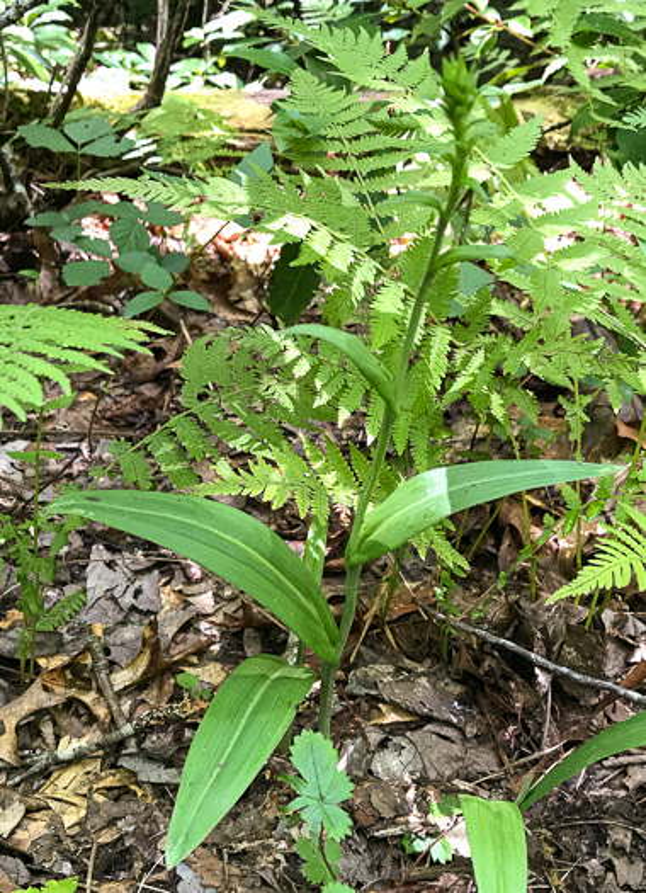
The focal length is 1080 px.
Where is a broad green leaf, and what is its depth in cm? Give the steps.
Location: (221, 551)
Endpoints: (72, 494), (334, 619)
Span in pixels = √((334 - 72)² + (619 - 494)²) = 290 px
True span ≈ 16.3 cm
Depth = focal length · true span / span in pixels = 1080 · 16.3 / 290 = 60.7 cm
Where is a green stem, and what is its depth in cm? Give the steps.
Location: (386, 437)
Endpoints: (320, 728), (458, 142)
Span in pixels = √((458 - 320)² + (728 - 142)²) = 602 px
True span ≈ 33.7 cm
Depth = focal length · true span / span in pixels = 1080 · 33.7 / 602 = 60.5 cm
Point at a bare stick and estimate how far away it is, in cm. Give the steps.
Location: (96, 745)
Endpoints: (7, 781), (182, 710)
Span in pixels = √((182 - 7)² + (781 - 710)²) = 189 px
True span ≈ 12.4 cm
Depth = focal length · true span / span in pixels = 1080 · 12.4 / 189 = 70.9 cm
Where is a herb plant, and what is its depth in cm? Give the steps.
Location: (373, 529)
Endpoints: (175, 863), (461, 67)
Span in pixels = √((461 - 175)² + (863 - 67)²) = 846 px
True span ≈ 46.7 cm
Depth = focal length · true span / span in pixels = 1080 · 46.7 / 846 = 59.6 cm
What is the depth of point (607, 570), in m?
0.641
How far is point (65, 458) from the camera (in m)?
0.957
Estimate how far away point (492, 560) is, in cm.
88.2
